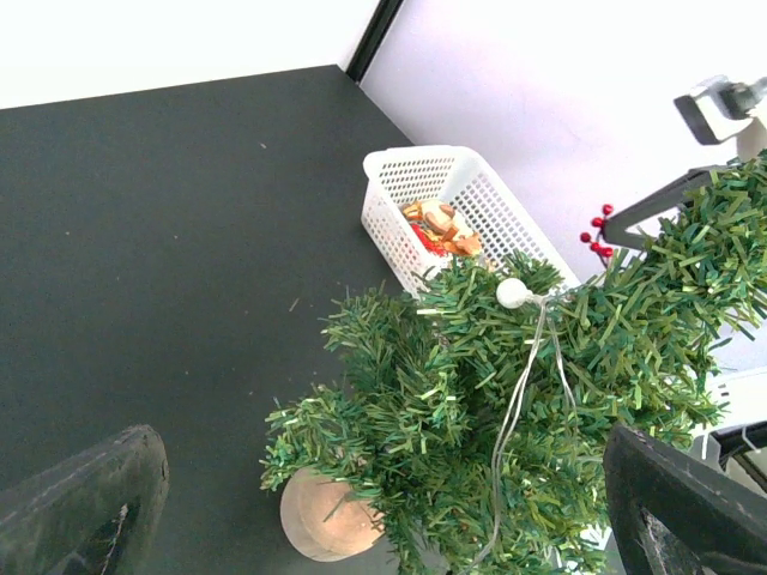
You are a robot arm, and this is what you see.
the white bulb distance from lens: 9.4 inches
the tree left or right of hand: Right
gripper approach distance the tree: 4.6 inches
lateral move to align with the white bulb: Right 2.4 inches
